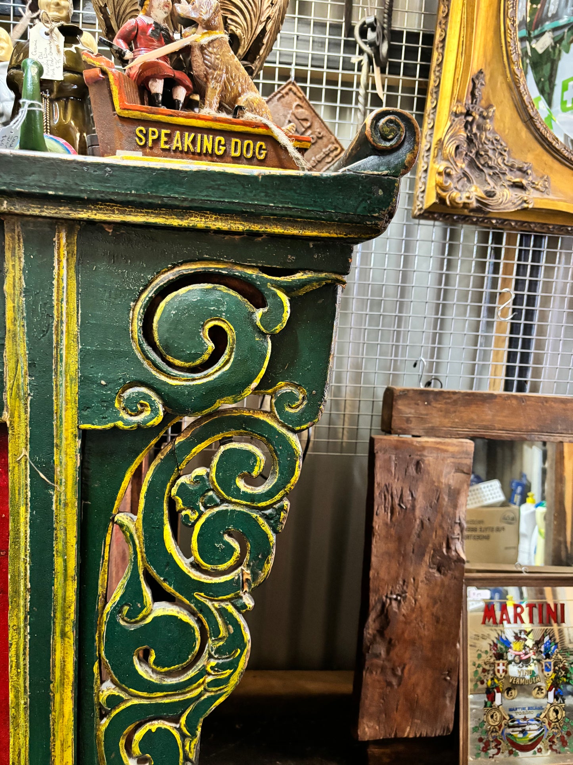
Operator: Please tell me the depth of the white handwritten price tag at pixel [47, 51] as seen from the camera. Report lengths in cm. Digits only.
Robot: 73.1
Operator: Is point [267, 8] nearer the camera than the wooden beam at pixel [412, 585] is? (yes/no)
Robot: yes
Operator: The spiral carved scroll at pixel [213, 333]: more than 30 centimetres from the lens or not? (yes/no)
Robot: yes
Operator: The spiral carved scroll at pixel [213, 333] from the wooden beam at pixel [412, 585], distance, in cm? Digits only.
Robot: 61.4
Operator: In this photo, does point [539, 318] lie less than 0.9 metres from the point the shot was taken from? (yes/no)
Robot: no
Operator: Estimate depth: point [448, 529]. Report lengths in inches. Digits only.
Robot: 43.2
